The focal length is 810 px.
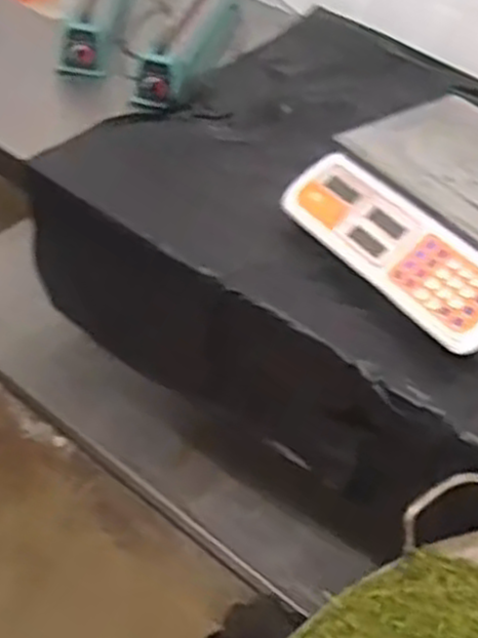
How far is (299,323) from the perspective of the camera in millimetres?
953

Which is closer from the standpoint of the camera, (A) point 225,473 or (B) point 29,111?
(A) point 225,473

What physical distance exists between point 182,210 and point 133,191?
74 mm

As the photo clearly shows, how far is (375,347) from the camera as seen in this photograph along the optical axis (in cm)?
92.2

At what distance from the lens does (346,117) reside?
1259 mm

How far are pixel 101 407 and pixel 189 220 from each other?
0.684m

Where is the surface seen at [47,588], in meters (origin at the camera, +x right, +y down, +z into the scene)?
(-0.375, 0.525, 1.601)

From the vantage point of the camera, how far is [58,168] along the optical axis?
43.08 inches

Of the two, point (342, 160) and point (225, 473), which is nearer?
point (342, 160)

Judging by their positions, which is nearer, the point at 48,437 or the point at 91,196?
the point at 91,196

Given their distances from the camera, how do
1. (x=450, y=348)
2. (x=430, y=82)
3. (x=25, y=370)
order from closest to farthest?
(x=450, y=348) < (x=430, y=82) < (x=25, y=370)

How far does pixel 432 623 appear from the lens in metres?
0.641

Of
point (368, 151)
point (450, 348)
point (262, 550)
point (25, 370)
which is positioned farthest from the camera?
point (25, 370)

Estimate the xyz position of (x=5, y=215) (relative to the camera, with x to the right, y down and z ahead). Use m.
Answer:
(-0.756, -0.335, 2.582)

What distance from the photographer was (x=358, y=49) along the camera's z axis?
1.429 m

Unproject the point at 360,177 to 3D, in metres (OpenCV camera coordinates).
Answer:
(0.155, -0.180, 1.022)

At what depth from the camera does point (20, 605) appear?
1.567 metres

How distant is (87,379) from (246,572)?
489 millimetres

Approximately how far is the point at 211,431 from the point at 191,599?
0.324 metres

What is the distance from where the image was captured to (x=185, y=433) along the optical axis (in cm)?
159.6

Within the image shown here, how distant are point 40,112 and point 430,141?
1.068m

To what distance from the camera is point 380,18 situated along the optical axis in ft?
4.824

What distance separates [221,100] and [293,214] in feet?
1.183
